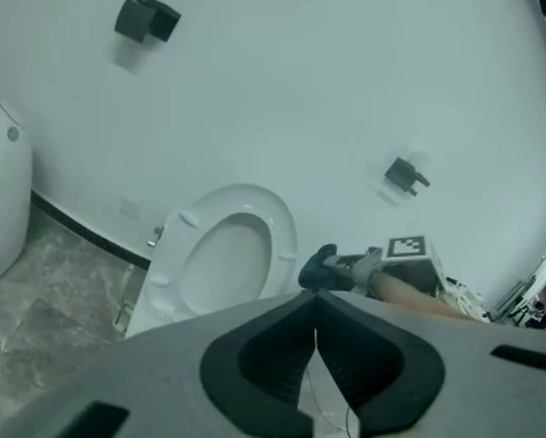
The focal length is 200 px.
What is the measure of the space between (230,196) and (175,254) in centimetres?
20.0

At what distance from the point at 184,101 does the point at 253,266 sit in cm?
57.8

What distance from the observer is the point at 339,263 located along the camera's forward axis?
31.6 centimetres

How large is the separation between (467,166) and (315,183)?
0.849 metres

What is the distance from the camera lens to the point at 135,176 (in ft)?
2.402

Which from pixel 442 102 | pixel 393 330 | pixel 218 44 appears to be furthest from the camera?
pixel 442 102

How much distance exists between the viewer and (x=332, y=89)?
0.576 meters

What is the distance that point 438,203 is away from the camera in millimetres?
842

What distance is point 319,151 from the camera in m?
0.699

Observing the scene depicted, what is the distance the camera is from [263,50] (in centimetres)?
51.1

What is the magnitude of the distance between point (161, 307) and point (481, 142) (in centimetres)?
152.2

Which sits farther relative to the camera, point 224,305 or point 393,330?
point 224,305

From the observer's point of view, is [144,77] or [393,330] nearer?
[393,330]

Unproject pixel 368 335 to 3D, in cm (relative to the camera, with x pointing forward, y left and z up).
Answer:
(6.8, -3.5, -4.7)

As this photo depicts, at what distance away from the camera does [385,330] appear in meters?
0.065

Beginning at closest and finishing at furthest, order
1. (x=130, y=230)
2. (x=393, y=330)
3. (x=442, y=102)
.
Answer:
(x=393, y=330), (x=442, y=102), (x=130, y=230)

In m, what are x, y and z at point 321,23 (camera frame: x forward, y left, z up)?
(0.452, -0.133, 0.629)

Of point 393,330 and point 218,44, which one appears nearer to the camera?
point 393,330

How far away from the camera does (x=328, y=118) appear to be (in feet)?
2.076

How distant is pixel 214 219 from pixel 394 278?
374 mm

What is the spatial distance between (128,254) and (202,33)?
1.015 meters

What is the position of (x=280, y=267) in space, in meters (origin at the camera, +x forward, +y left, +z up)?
(0.556, -0.020, -0.136)

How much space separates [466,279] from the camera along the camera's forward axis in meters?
1.315
